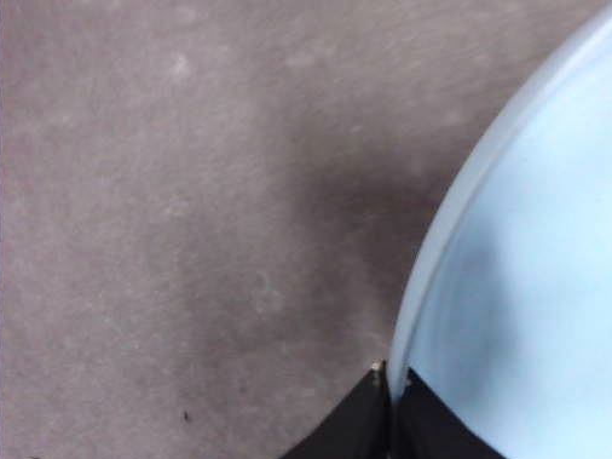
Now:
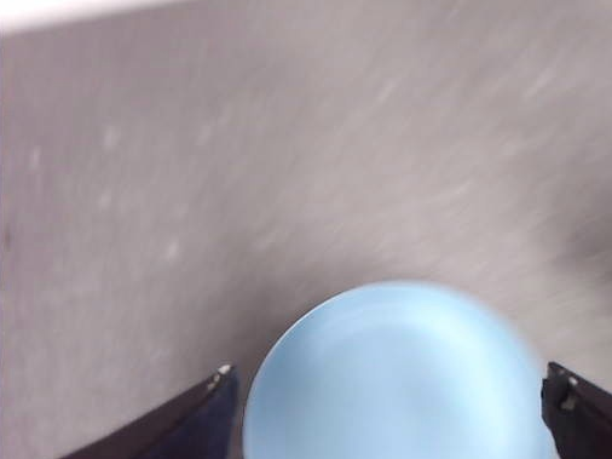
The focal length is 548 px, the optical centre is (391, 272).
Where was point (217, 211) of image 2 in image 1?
[243, 11]
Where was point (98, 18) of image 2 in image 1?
out of view
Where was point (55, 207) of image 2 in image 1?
[34, 6]
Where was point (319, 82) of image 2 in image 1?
out of view
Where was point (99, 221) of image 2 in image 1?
[90, 24]
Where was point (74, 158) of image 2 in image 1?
out of view
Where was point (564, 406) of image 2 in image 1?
on the gripper
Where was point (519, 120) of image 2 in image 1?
out of view
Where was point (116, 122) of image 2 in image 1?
out of view
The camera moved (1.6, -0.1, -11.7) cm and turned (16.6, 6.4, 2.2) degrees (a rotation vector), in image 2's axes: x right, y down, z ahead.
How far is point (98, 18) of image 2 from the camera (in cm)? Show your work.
Match in image 1: out of view, so can't triangulate
Depth ≈ 60.7 cm
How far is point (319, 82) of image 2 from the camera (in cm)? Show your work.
Match in image 1: out of view, so can't triangulate
Depth ≈ 57.7 cm
